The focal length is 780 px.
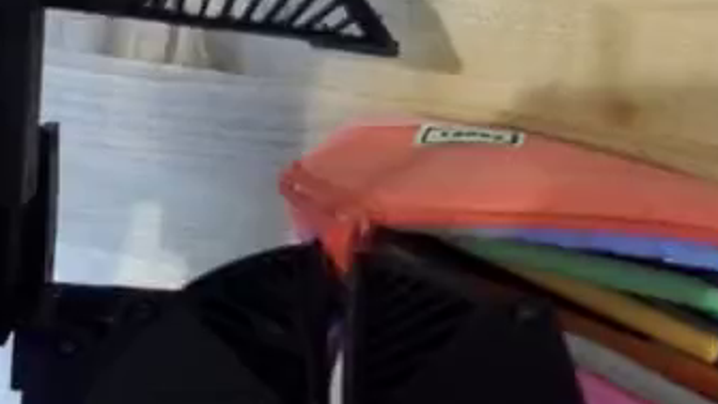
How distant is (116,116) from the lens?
362 millimetres

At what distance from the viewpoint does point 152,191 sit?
359 mm

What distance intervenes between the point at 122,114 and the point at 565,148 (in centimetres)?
20.8

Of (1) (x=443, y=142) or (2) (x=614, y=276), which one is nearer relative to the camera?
(2) (x=614, y=276)

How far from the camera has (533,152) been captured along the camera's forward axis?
0.249 metres

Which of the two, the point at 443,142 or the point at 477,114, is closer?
the point at 443,142

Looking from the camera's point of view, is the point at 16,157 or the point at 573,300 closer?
the point at 16,157

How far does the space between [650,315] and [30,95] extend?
190mm

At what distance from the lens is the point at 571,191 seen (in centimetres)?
22.7

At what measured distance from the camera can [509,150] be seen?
25.2cm

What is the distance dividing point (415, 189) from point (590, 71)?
120 mm

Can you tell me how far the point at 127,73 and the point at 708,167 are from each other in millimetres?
252

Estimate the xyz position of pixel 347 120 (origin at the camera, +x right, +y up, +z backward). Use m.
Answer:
(-0.005, 0.035, -0.336)

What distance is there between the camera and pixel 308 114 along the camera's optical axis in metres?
0.340

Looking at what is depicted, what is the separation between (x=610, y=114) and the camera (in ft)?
1.018

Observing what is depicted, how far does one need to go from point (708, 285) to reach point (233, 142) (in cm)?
20.0

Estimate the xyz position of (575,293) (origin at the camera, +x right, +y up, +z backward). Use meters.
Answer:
(0.066, -0.028, -0.242)

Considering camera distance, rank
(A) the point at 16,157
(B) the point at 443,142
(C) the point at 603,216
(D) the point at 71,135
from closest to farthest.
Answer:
(A) the point at 16,157 → (C) the point at 603,216 → (B) the point at 443,142 → (D) the point at 71,135

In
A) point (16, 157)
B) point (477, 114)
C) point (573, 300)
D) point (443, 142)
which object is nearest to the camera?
point (16, 157)

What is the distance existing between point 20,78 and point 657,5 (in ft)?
0.770

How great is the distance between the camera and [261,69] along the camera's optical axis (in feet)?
1.130

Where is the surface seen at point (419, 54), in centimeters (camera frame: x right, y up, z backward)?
(2.5, 6.2, -32.7)

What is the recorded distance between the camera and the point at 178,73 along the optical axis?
0.354 metres
